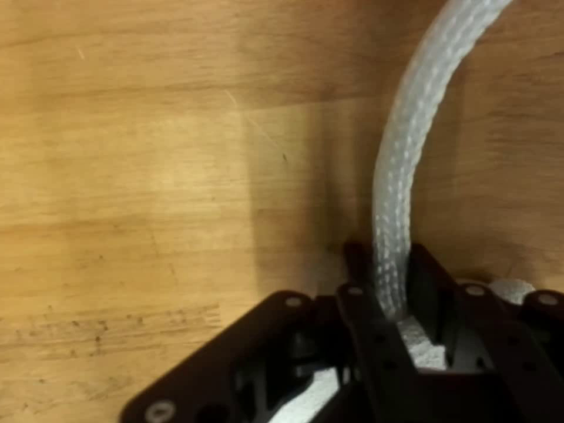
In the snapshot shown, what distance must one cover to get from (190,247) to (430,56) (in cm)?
11.4

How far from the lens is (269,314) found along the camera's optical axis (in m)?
0.114

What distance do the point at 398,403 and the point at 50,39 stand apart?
161 mm

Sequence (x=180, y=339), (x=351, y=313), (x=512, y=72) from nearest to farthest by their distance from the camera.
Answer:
(x=351, y=313) → (x=512, y=72) → (x=180, y=339)

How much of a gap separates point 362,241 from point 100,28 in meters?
0.121

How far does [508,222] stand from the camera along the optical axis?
158 mm

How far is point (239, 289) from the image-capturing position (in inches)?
7.13

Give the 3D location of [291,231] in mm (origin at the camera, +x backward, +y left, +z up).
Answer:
(-170, -4, -8)

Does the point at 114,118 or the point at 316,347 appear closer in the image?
the point at 316,347

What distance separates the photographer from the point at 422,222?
0.532ft

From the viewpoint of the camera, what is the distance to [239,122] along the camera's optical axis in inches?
6.22

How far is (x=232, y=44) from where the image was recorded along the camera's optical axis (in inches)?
5.89

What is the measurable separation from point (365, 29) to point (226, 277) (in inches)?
4.26

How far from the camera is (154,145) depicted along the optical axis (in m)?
0.165

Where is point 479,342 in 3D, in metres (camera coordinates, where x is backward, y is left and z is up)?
(-0.093, -0.044, -0.029)

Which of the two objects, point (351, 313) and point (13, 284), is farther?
point (13, 284)

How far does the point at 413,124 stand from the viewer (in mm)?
139

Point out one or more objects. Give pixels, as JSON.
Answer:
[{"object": "white rope", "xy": [396, 171]}]
